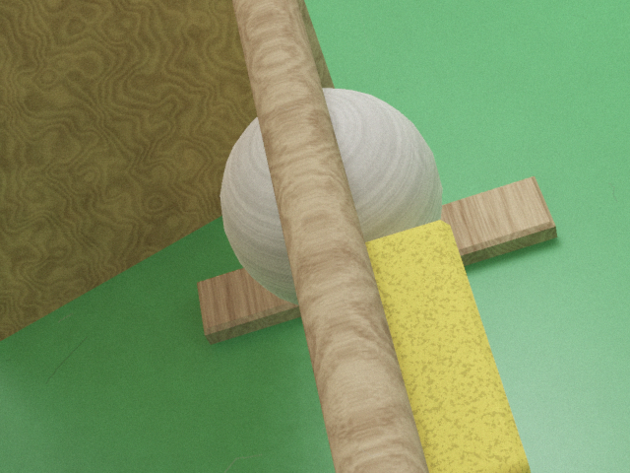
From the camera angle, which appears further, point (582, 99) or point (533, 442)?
point (582, 99)

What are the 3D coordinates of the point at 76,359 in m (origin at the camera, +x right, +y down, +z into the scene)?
(-0.110, 0.057, 0.520)

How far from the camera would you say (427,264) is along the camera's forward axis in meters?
0.280

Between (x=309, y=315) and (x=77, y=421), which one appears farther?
(x=77, y=421)

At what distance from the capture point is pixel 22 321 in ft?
1.758

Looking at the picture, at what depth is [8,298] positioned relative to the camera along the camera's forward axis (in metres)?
0.522

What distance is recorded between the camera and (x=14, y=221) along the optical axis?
0.493m

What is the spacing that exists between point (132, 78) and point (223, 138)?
2.40 inches

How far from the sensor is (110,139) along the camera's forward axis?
0.487 m

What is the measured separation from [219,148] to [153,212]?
4.4 cm

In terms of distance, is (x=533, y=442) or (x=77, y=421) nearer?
(x=533, y=442)

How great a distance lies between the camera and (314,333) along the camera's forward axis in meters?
0.245

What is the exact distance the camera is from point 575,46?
0.556 meters

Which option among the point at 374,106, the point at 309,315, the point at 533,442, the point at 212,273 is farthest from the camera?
the point at 212,273

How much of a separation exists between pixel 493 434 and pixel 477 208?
25.7cm

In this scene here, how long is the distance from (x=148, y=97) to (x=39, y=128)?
48 mm

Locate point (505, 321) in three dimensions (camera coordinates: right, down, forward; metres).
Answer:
(0.080, 0.036, 0.473)

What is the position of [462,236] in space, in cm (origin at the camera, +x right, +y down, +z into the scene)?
(6.4, 0.0, 49.1)

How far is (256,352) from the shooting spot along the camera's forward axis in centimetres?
49.7

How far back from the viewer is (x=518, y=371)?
1.502 ft

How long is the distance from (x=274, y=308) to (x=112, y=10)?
0.144 metres

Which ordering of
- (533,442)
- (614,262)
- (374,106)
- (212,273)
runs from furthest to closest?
(212,273), (614,262), (533,442), (374,106)

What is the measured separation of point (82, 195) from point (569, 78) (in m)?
0.238
